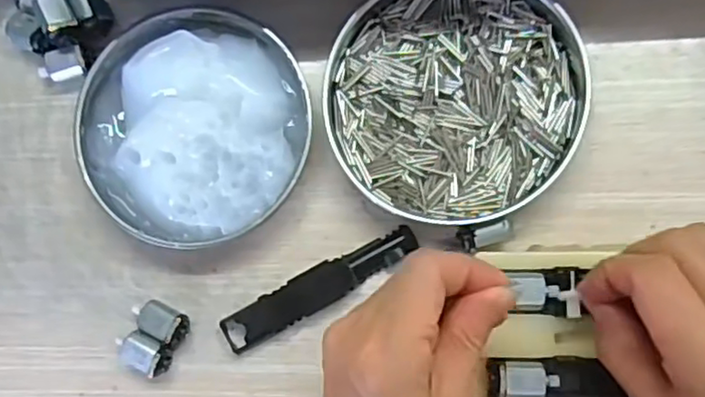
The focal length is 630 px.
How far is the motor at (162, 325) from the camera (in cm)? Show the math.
Endpoints: (138, 309), (186, 337)
Physical size ≈ 3.2 cm
Size in the image = sqrt((186 - 138)^2 + (337 - 309)^2) = 56 px
Depth = focal length * physical size / size in the image = 630 * 3.2 / 56 = 36.0 cm
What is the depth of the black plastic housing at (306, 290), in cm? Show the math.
Endpoints: (225, 339), (414, 235)
Physical size ≈ 12.2 cm
Size in the image = sqrt((414 - 225)^2 + (339 - 235)^2) = 216 px
Depth = focal length * physical size / size in the image = 630 * 12.2 / 216 = 35.6 cm
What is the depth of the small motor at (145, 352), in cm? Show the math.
Endpoints: (119, 342), (169, 367)
Physical size ≈ 3.2 cm
Size in the image = sqrt((169 - 119)^2 + (367 - 342)^2) = 56 px
Depth = focal length * physical size / size in the image = 630 * 3.2 / 56 = 36.0 cm
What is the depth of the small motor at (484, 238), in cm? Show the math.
Endpoints: (455, 240), (512, 227)
Physical size ≈ 3.2 cm
Size in the image = sqrt((512 - 455)^2 + (240 - 227)^2) = 58 px
Depth = focal length * physical size / size in the image = 630 * 3.2 / 58 = 34.8 cm
